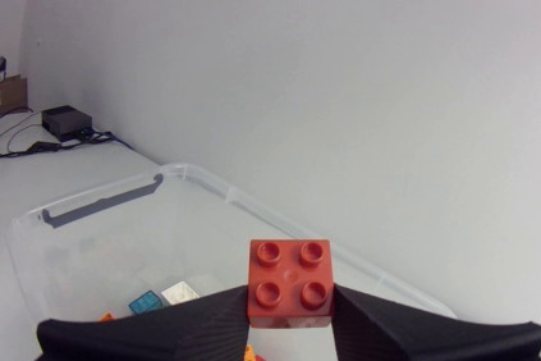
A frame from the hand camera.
[request] Width of the red square duplo brick at (290, 264) please.
[reply] Close to 1.2 inches.
[request] Range to the red square duplo brick at (290, 264)?
[reply] Roughly 4.1 inches.
